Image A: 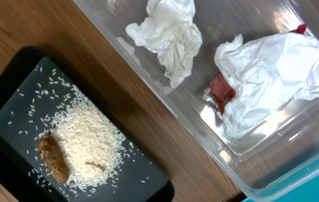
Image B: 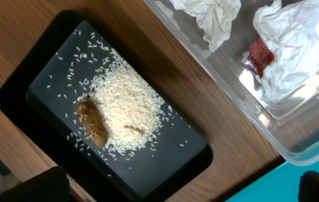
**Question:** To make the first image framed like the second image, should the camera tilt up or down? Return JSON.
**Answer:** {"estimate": "down"}

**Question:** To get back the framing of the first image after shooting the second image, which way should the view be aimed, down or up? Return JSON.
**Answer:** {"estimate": "up"}

